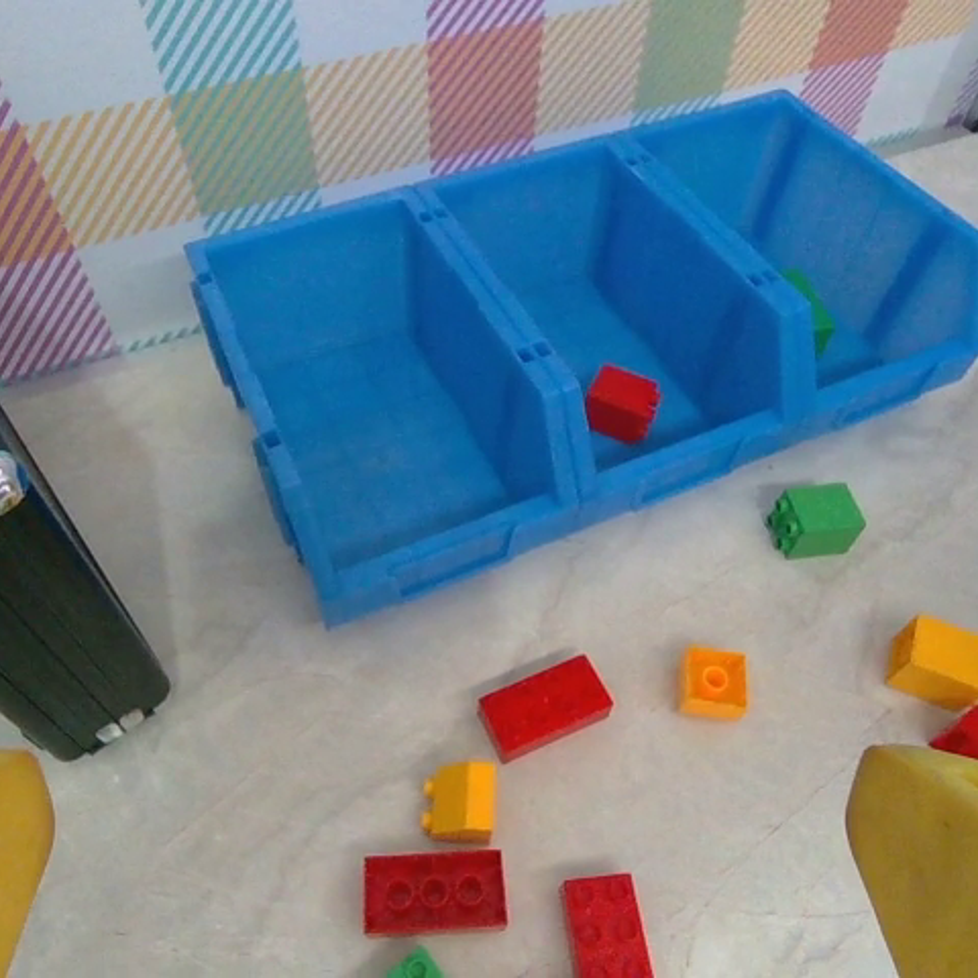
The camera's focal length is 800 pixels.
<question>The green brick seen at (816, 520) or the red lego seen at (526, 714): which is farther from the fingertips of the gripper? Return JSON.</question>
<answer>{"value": "green brick"}</answer>
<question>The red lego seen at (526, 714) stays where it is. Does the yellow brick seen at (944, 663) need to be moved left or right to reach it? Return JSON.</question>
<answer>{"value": "left"}</answer>
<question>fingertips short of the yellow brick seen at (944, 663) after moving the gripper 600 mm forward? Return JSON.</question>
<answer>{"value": false}</answer>
